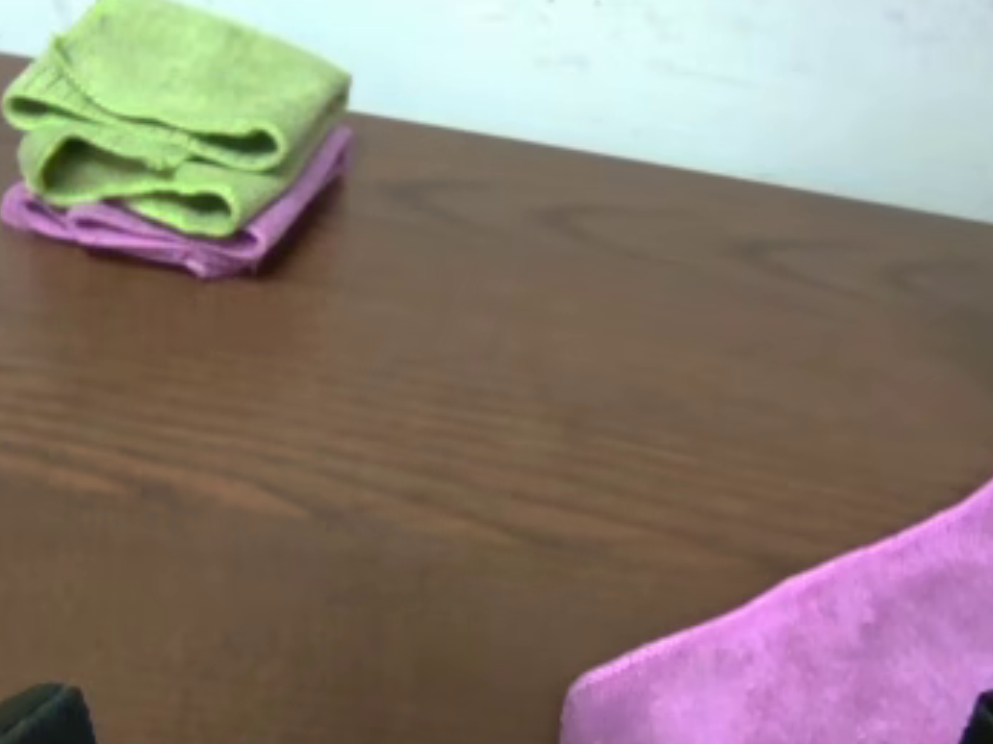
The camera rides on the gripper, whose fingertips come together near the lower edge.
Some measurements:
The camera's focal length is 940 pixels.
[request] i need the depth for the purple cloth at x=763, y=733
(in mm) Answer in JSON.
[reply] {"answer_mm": 285}
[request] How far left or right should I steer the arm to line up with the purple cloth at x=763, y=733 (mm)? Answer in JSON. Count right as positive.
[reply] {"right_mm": 75}
